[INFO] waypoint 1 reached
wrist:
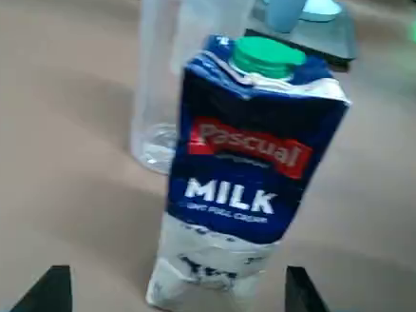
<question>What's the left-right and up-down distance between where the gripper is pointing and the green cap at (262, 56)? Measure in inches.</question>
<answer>Right 1.5 inches / up 3.7 inches</answer>
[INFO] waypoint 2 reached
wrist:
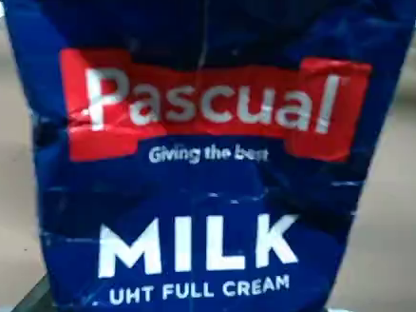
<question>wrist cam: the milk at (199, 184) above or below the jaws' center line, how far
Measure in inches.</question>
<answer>Up 2.2 inches</answer>
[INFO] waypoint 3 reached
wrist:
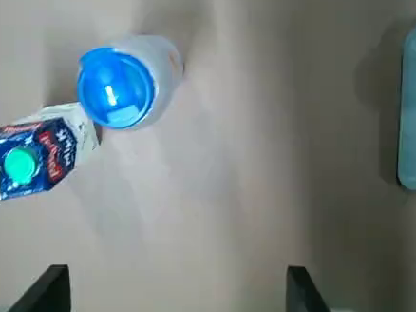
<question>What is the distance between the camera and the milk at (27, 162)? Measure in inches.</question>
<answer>14.7 inches</answer>
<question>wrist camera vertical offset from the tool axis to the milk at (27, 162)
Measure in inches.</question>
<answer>Up 0.5 inches</answer>
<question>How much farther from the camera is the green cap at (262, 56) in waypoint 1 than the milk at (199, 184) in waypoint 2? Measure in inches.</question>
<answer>4.3 inches</answer>
